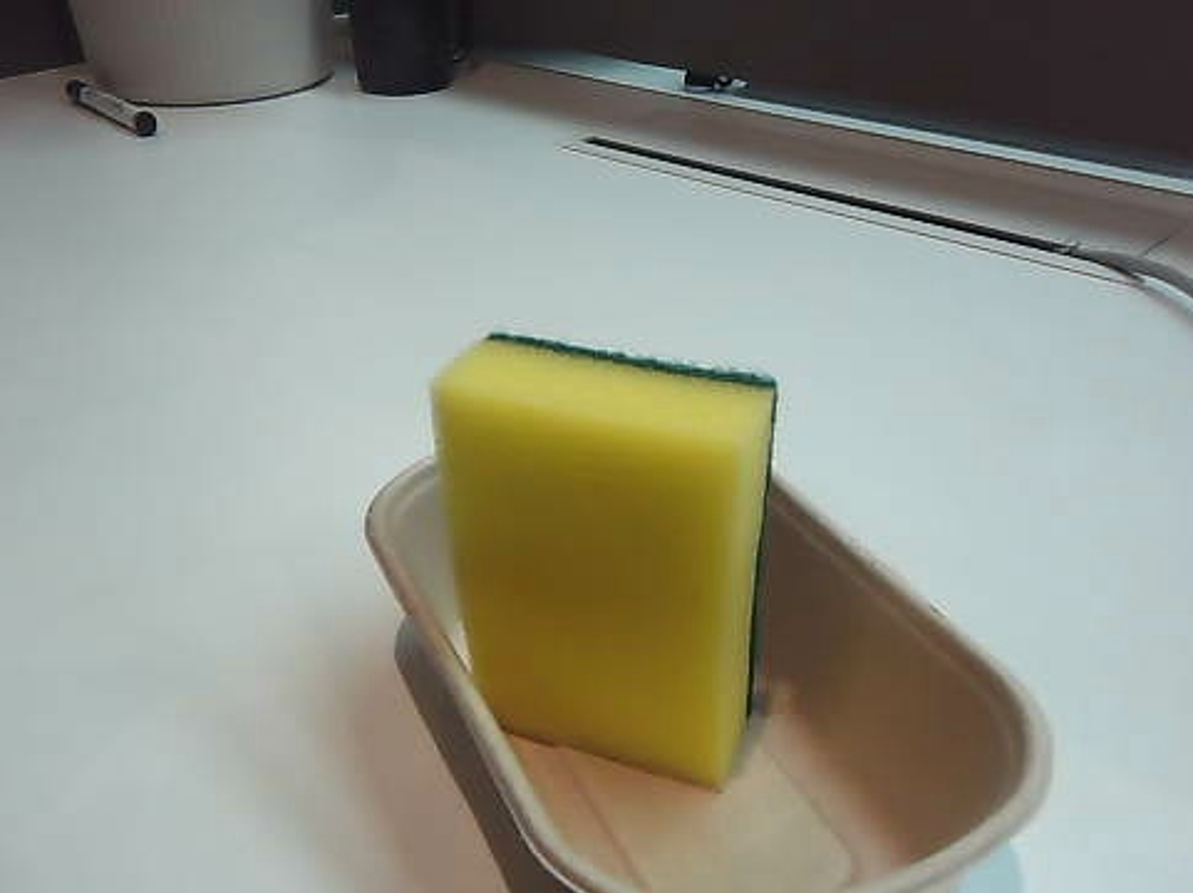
- If you numbered the sponge and the dark cup from right to left, which would get number 1: the sponge or the dark cup?
- The sponge
- Suppose someone stood far beyond both objects, looking straight back toward the camera. Which would be nearer to them, the dark cup or the sponge?
- The dark cup
- In a depth visualization where nearer surfaces are drawn brighter, which would appear brighter, the sponge or the dark cup?
- The sponge
- If one person said the dark cup is left of the sponge and another said the sponge is left of the dark cup, which claim would be wrong, the second claim or the first claim?
- The second claim
- If the photo were a map with north at the top, would the dark cup be north of the sponge?
- Yes
- To tow the white container at pixel (157,50) closer to the centre of the photo, which side of it should the rope be tied to, right or left?
- Right
